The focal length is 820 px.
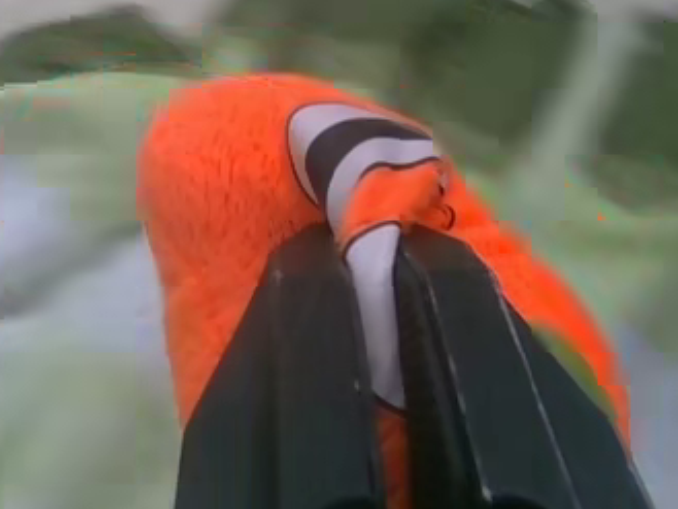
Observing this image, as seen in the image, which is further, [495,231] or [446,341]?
[495,231]

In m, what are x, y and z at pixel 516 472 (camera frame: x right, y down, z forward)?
(0.013, 0.016, 0.063)

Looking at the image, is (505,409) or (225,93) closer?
(505,409)

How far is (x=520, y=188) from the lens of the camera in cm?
31.5

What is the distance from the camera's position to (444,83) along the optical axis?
1.166 feet

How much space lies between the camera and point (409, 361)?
0.249 ft

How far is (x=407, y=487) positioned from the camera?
7.5 centimetres

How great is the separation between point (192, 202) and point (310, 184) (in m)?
0.018

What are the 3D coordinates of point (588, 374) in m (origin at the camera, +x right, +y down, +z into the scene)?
(0.025, 0.012, 0.087)

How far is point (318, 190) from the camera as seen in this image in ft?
0.323

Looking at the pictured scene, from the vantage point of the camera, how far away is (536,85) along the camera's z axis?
1.185ft

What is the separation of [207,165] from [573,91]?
0.286m

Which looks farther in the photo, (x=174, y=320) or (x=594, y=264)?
(x=594, y=264)

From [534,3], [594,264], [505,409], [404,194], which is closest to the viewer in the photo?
[505,409]

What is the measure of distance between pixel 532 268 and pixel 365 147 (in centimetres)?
2.4

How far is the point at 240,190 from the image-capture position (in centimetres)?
10.6

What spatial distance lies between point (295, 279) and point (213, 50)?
310 mm

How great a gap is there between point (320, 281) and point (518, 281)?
0.027 m

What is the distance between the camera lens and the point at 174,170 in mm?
114

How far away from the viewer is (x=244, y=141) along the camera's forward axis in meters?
0.110

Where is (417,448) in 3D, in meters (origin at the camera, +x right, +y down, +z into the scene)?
(0.007, 0.017, 0.073)

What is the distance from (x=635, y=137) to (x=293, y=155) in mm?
275

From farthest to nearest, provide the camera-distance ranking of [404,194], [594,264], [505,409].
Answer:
1. [594,264]
2. [404,194]
3. [505,409]
